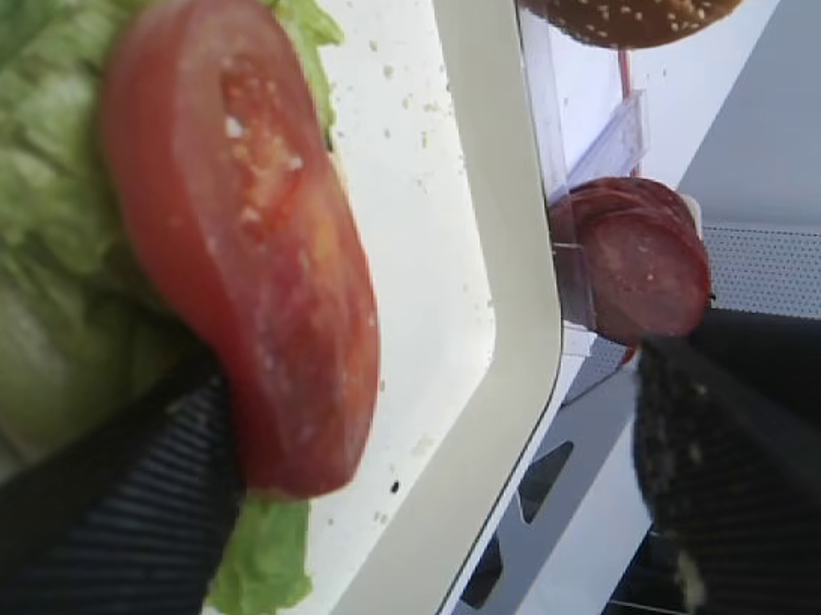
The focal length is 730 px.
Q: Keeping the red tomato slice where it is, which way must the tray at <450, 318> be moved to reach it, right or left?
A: Left
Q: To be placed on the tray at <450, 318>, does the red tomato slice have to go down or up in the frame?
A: Down
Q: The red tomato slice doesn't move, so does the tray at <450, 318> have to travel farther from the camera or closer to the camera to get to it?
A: Closer
